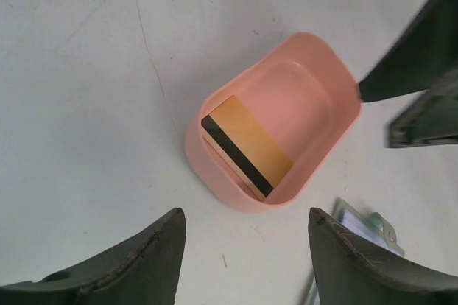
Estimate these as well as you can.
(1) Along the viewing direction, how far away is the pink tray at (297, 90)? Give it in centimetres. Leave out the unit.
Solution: 33.3
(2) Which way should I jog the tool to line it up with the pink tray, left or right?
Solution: right
